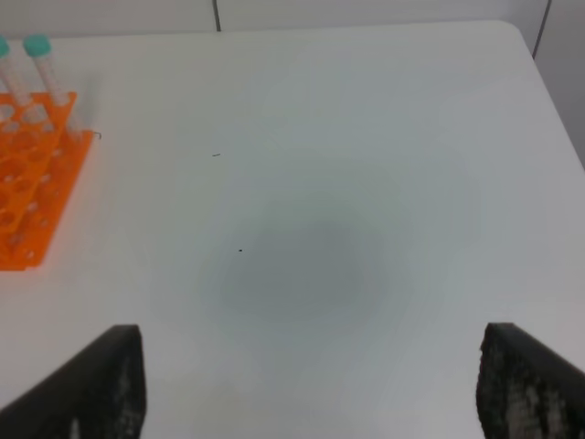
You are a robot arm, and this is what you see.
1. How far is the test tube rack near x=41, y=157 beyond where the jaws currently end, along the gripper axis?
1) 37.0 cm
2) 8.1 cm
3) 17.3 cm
1
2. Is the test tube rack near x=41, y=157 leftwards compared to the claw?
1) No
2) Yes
2
